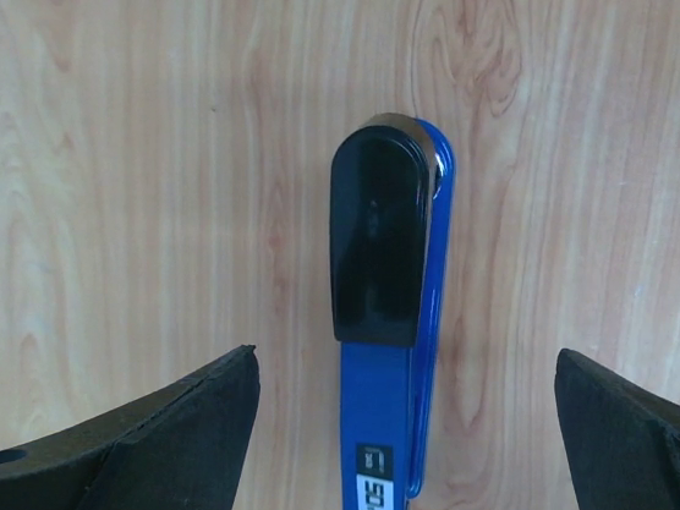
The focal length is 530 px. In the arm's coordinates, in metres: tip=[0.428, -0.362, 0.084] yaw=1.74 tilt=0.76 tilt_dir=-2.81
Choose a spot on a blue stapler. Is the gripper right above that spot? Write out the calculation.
Blue stapler: pixel (391, 182)
Spot straight below the gripper: (412, 348)
Gap right in the image ≈ -0.004 m
Gap up in the image ≈ 0.048 m
Image right, in the arm's axes = (cos(yaw), sin(yaw)) = (cos(1.74), sin(1.74)) = (-0.168, 0.986)
Image up, in the arm's axes = (-sin(yaw), cos(yaw)) = (-0.986, -0.168)
Move = gap right × image right + gap up × image up = -0.004 × (-0.168, 0.986) + 0.048 × (-0.986, -0.168) = (-0.047, -0.012) m
New position = tip + move = (0.428, -0.362) + (-0.047, -0.012) = (0.381, -0.374) m
Distance to move = √((-0.047)² + (-0.012)²) = 0.049 m
Lined up (within 0.02 m)? 0.049 ≥ 0.02, so no
